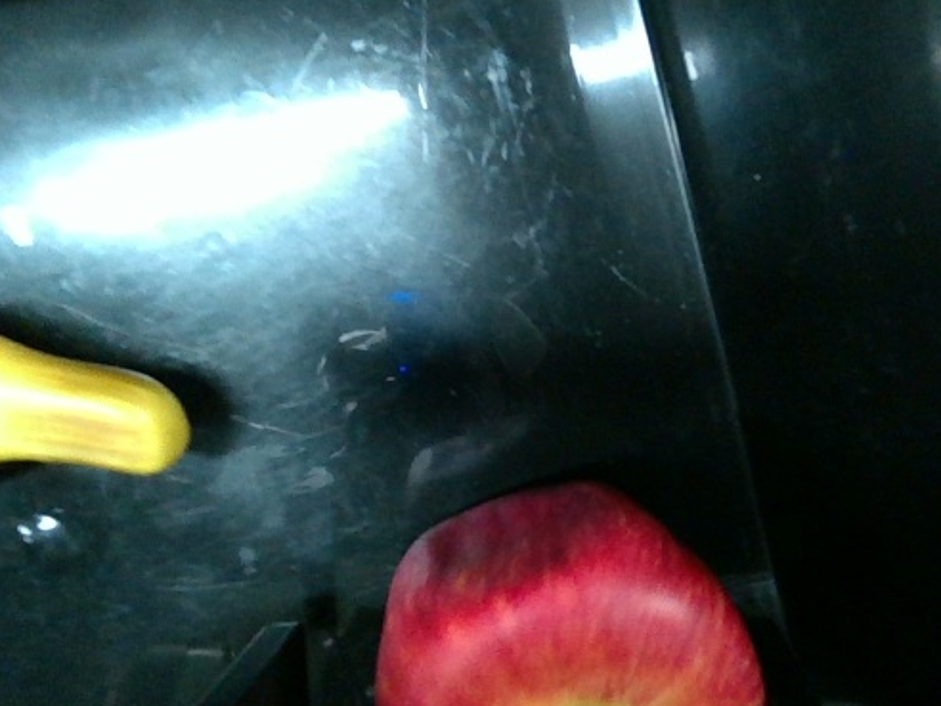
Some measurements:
vertical fingertip jog to the banana in wrist frame	up: 0.057 m
the banana horizontal side vs hand	left
